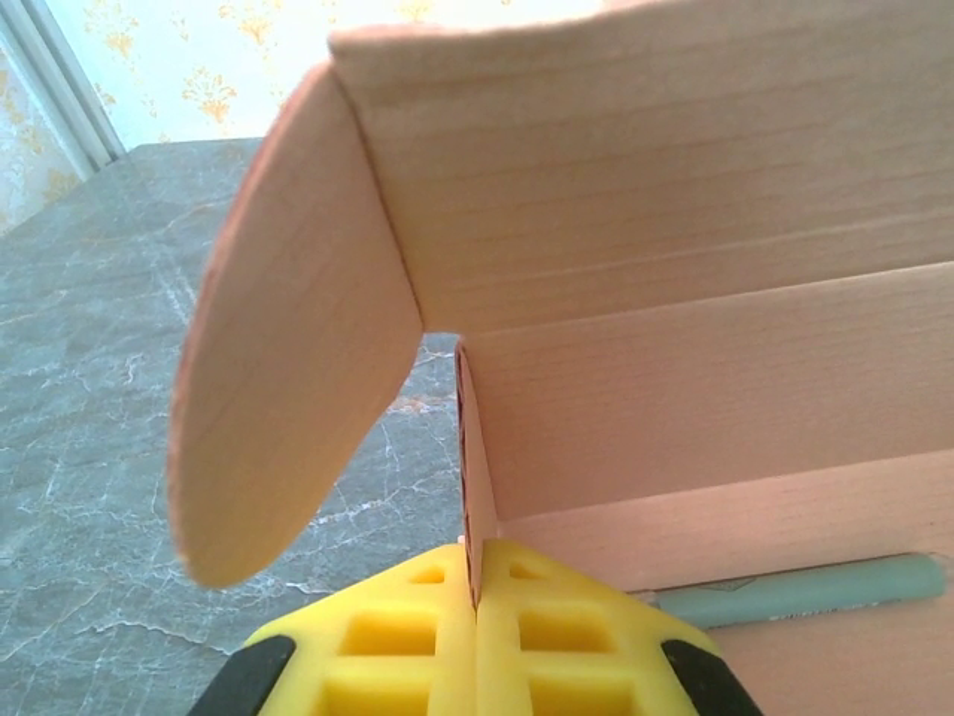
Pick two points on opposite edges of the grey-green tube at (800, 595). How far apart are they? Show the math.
Physical size: about 1.1 cm
Endpoints: (797, 571), (803, 615)
Size in the image = sqrt((803 - 797)^2 + (615 - 571)^2) = 44 px
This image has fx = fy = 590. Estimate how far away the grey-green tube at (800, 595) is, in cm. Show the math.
Depth = focal length * physical size / size in the image = 590 * 1.1 / 44 = 14.8 cm
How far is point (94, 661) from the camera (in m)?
0.18
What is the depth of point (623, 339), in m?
0.09
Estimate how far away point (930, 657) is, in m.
0.15
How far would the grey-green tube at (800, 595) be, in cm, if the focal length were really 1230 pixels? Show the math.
Depth = focal length * physical size / size in the image = 1230 * 1.1 / 44 = 30.8 cm
